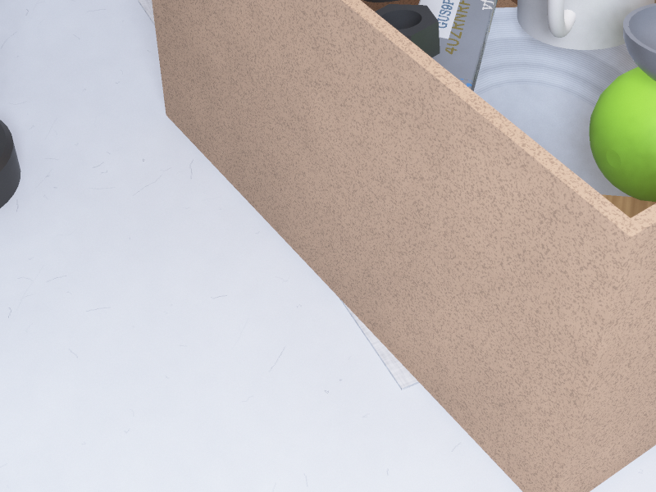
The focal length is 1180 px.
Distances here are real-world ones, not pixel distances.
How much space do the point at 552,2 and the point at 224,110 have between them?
0.706 ft

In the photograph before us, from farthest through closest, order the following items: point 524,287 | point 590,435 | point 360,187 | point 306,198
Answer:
1. point 306,198
2. point 360,187
3. point 590,435
4. point 524,287

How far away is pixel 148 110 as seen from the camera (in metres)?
0.850

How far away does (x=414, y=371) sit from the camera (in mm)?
683

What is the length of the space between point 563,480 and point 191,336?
0.240 meters

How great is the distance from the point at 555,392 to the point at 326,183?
18.7 centimetres

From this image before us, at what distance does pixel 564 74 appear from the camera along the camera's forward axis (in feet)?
2.555

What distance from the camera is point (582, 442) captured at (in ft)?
1.901

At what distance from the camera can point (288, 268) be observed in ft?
2.451

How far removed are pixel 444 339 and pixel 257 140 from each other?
0.182 m

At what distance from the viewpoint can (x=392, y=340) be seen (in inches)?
27.19

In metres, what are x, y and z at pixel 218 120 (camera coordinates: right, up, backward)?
(-0.071, 0.081, -0.766)

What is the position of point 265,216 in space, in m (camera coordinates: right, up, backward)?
(-0.041, 0.020, -0.770)

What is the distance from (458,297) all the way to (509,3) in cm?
40.5

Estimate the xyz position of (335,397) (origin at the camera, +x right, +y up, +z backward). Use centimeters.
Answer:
(0.5, -8.8, -68.0)

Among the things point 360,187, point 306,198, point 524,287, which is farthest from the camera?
point 306,198

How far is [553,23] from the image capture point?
2.266ft

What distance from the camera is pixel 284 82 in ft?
2.163

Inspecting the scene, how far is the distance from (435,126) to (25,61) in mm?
447

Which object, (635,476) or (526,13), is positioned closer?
(635,476)

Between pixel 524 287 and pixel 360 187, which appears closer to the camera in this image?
pixel 524 287

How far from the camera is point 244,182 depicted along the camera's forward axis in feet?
2.541
